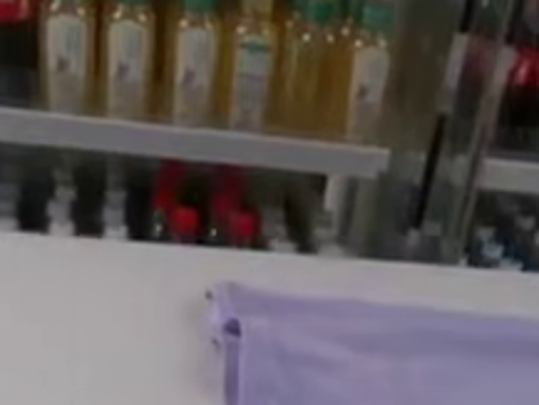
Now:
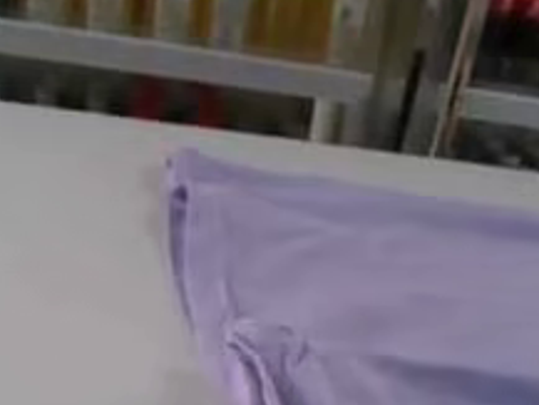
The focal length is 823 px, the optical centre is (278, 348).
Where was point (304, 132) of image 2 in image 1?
[319, 204]
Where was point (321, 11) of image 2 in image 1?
[338, 90]
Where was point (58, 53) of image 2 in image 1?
[76, 141]
